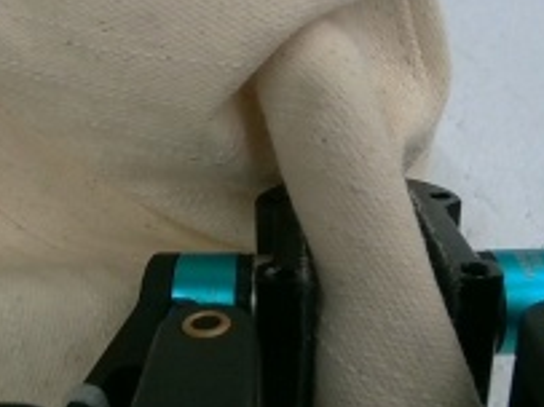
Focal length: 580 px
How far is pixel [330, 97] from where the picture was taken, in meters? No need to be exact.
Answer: 0.09 meters
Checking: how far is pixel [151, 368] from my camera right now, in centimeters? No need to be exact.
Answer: 6 centimeters
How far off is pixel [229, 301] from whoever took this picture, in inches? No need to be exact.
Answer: 3 inches
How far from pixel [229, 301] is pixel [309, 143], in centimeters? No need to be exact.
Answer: 3 centimeters
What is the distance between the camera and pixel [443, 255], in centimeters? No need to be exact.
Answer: 9 centimeters
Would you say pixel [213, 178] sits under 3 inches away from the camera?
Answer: no
